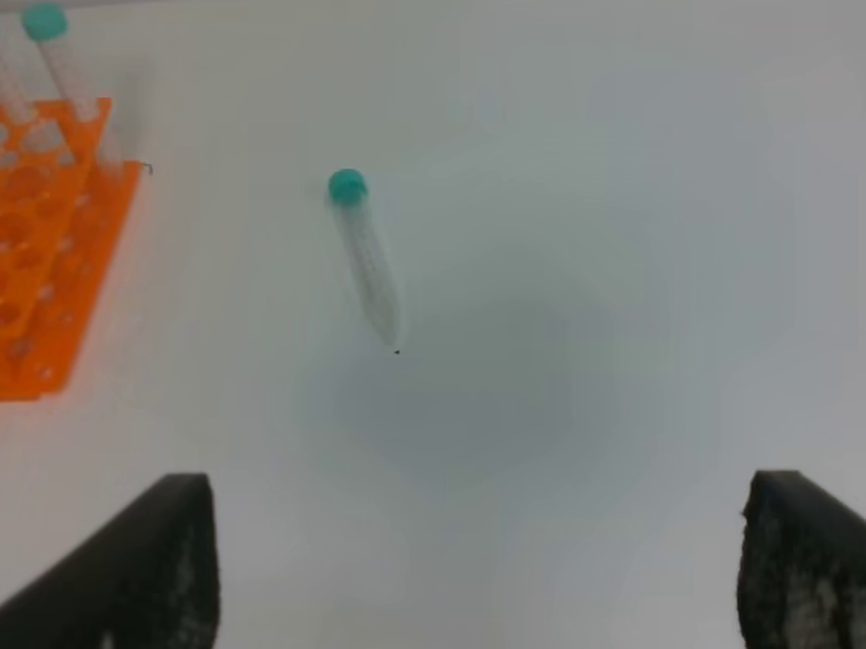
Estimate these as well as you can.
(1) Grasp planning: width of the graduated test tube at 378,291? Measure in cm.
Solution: ~2 cm
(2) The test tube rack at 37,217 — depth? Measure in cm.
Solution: ~47 cm
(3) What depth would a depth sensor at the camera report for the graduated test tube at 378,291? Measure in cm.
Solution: ~49 cm
